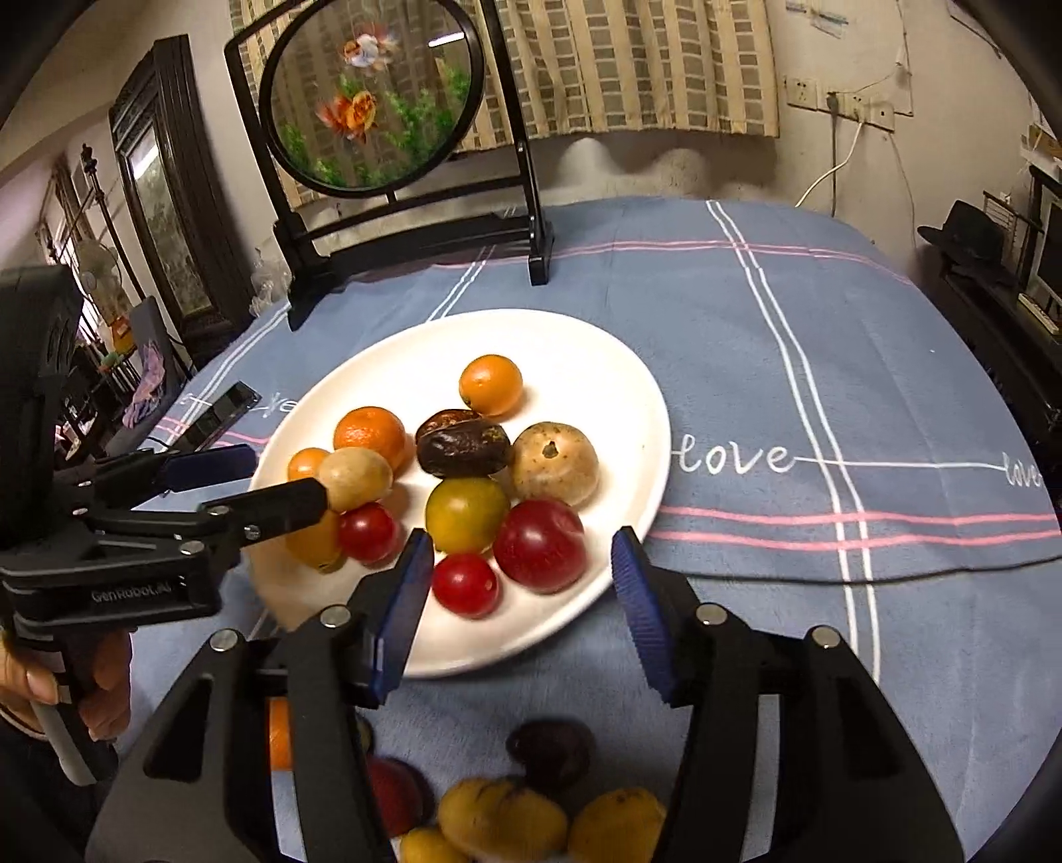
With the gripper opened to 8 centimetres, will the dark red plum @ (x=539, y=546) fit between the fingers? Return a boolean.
True
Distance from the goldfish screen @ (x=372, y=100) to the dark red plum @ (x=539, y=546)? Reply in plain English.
Estimated: 49.4 centimetres.
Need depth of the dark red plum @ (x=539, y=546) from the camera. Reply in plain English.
15.1 centimetres from the camera.
